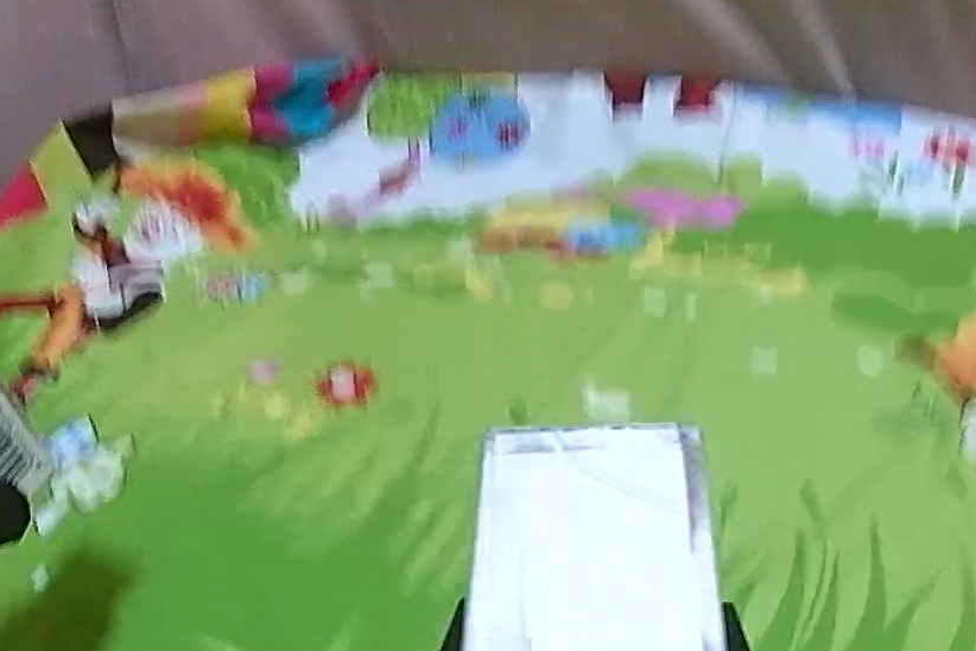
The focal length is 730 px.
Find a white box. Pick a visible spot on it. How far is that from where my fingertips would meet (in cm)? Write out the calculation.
Where the fingertips would meet: at (604, 634), depth ≈ 12.9 cm
White box: at (590, 625), depth ≈ 8.8 cm
Forward = object depth − fingertip depth = 8.8 − 12.9 = -4.1 cm
Right of the fingertips ≈ -0.2 cm
Down from the fingertips ≈ -1.3 cm
Straight-line distance = √(forward² + right² + down²) = √((-4.1)² + (-0.2)² + (-1.3)²) = 4.3 cm
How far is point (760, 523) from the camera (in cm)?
24.6
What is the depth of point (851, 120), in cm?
49.4
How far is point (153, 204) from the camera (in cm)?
47.0
